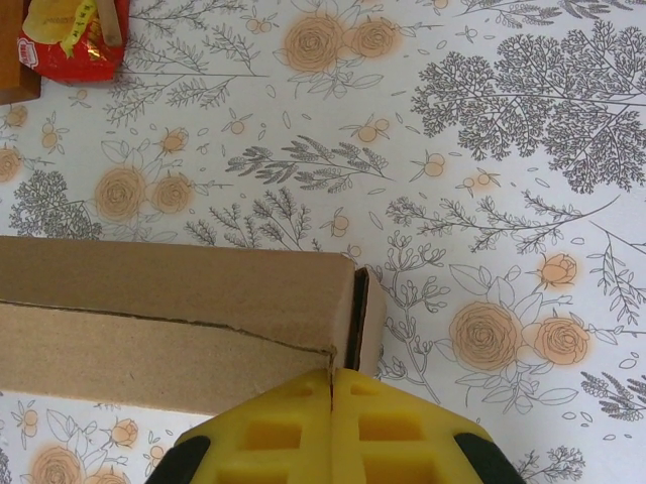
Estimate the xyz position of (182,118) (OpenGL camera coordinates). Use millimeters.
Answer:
(-102, 88, -279)

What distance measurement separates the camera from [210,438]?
0.063 metres

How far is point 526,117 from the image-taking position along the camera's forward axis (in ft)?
0.782

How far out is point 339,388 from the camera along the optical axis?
0.080 m

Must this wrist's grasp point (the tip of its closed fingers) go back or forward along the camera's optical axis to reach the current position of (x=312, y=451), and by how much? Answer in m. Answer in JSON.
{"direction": "back", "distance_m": 0.034}

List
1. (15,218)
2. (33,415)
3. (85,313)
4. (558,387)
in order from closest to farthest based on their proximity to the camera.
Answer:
(85,313)
(558,387)
(33,415)
(15,218)

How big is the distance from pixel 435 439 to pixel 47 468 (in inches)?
12.19

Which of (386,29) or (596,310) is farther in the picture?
(386,29)

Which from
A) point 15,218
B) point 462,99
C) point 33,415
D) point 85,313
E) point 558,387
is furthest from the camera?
point 15,218

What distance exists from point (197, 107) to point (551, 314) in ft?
0.867

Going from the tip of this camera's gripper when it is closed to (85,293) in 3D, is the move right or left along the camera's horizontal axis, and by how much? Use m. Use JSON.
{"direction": "left", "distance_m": 0.064}

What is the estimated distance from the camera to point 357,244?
24.6cm

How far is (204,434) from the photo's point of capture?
65 mm

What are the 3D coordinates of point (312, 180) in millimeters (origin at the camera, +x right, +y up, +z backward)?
(-9, 39, -256)

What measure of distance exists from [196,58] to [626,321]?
0.321 m

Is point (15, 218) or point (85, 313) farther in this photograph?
point (15, 218)

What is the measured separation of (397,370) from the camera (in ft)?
0.760

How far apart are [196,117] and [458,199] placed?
187mm

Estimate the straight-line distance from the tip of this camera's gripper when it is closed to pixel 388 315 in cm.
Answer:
14.8

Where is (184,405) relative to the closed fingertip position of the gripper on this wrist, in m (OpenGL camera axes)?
(-0.039, -0.008, -0.011)

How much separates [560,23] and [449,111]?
0.087 m

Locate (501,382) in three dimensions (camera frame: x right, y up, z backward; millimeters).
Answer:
(99, -80, -221)

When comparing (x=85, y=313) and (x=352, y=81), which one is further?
(x=352, y=81)

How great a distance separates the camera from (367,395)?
77 mm

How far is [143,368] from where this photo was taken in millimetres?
101

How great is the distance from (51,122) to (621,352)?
0.410m

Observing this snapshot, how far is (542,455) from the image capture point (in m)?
0.213
